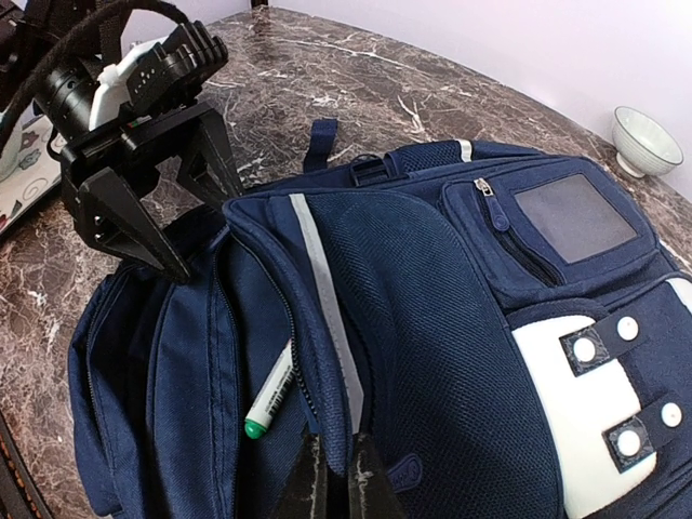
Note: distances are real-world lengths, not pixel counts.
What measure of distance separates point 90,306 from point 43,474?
0.14 m

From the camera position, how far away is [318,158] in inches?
13.44

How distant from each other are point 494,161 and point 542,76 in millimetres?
310

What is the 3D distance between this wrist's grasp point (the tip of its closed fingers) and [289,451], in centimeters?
7.3

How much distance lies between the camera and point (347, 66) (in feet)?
1.57

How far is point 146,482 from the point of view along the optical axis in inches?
5.03

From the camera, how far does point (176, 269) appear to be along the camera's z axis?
195 mm

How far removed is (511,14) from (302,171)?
0.41 meters

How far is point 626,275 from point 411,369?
0.17 meters

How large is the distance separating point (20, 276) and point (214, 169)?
0.24 meters

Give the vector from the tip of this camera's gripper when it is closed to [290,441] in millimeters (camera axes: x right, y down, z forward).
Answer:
(-22, 32, 63)

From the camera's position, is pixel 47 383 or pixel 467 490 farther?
pixel 47 383

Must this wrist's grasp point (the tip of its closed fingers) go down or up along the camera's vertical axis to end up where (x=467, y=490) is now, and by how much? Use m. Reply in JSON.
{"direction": "down", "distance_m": 0.045}

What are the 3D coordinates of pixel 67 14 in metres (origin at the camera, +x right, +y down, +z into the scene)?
(-0.160, -0.146, 0.145)

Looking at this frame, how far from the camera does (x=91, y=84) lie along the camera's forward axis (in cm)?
18.4

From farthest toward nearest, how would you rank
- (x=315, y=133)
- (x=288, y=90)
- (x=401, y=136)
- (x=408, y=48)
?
(x=408, y=48), (x=288, y=90), (x=401, y=136), (x=315, y=133)

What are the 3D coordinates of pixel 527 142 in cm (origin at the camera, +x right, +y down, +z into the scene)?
(22.9, -14.2, 39.0)

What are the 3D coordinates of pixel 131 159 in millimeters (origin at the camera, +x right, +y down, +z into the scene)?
(-119, -58, 187)

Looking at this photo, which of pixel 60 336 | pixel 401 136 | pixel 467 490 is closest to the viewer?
pixel 467 490

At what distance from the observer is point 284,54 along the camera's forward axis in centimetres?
50.2

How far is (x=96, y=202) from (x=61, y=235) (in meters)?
0.20

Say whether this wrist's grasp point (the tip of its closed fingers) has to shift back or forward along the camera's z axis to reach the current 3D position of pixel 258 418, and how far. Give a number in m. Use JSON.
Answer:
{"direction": "forward", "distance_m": 0.064}

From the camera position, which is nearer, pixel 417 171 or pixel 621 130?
pixel 417 171

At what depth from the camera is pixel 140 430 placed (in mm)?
148

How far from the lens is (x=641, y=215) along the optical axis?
0.23m

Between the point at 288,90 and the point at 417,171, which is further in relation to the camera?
the point at 288,90

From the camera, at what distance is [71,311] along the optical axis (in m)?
0.25
